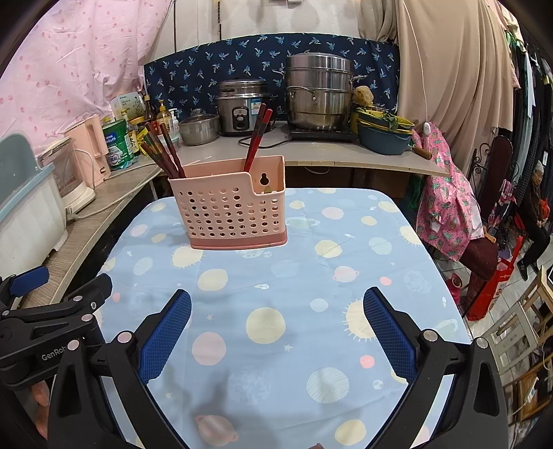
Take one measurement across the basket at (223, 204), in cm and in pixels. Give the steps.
Physical size ≈ 15.9 cm
Edges: (225, 160), (234, 249)
Apparent size = √((234 − 225)² + (249 − 160)²) = 89 px
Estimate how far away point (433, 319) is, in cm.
23.9
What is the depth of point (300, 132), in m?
0.766
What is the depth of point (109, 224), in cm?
37.9
